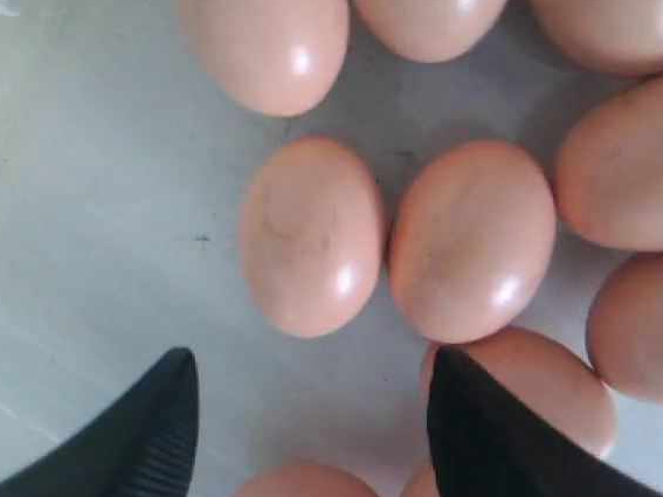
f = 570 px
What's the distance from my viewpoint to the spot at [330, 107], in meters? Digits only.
0.18

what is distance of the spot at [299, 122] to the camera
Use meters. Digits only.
0.18

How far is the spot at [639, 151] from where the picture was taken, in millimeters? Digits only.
139

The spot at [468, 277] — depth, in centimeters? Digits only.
15

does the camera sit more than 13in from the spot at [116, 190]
no

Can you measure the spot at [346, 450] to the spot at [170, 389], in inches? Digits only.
5

